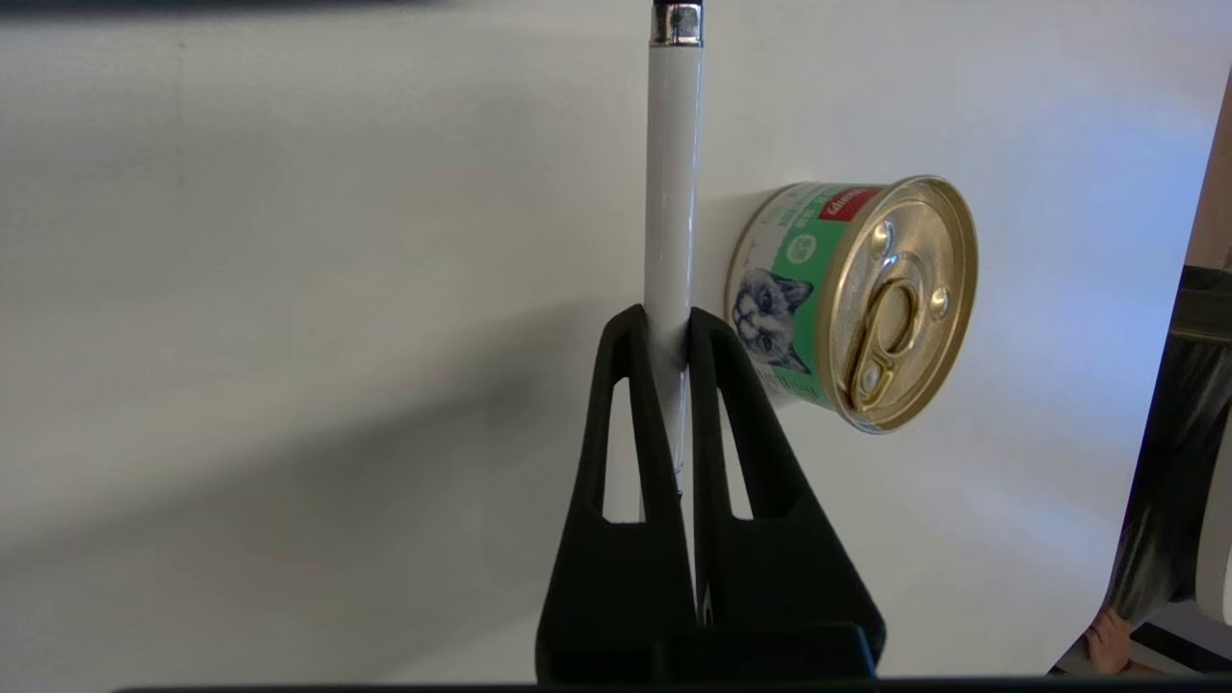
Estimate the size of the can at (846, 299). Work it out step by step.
True span ≈ 6.0 cm
Endpoints: (800, 399), (903, 180)
Apparent span = sqrt((903 - 800)^2 + (399 - 180)^2) = 242 px
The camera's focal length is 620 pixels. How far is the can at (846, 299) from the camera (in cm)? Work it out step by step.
Depth = focal length * true span / apparent span = 620 * 6.0 / 242 = 15.4 cm
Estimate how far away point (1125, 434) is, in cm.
45.0
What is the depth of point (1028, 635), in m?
0.415
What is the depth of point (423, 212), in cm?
12.3
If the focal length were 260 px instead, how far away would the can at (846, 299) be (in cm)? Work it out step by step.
Depth = focal length * true span / apparent span = 260 * 6.0 / 242 = 6.4 cm
